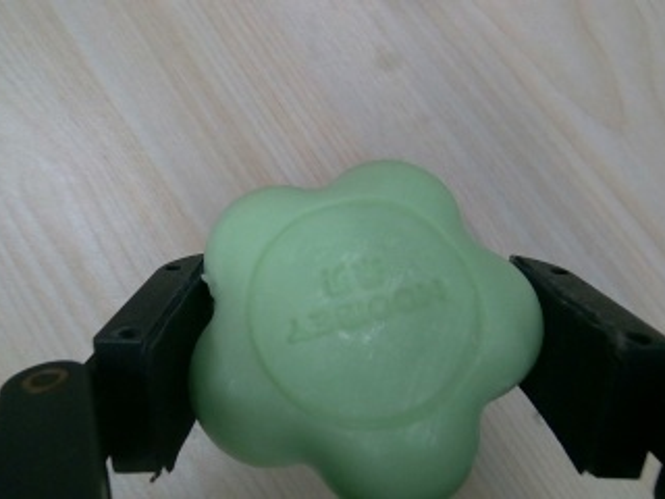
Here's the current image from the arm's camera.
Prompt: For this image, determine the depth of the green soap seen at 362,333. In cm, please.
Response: The camera is 6.9 centimetres from the green soap seen at 362,333.

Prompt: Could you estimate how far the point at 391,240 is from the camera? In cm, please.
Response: It's roughly 7.2 centimetres from the lens.

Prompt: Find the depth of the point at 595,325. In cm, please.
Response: Its depth is about 7.2 centimetres.

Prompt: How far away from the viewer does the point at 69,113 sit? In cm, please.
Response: Approximately 13.8 centimetres.

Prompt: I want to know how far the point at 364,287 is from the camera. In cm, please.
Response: The camera is 7.0 centimetres from the point at 364,287.

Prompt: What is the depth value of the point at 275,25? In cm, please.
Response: Close to 14.4 centimetres.

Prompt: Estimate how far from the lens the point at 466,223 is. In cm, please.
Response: 14.6 centimetres or so.

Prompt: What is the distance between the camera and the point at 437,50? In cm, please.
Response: 14.8 centimetres from the camera.

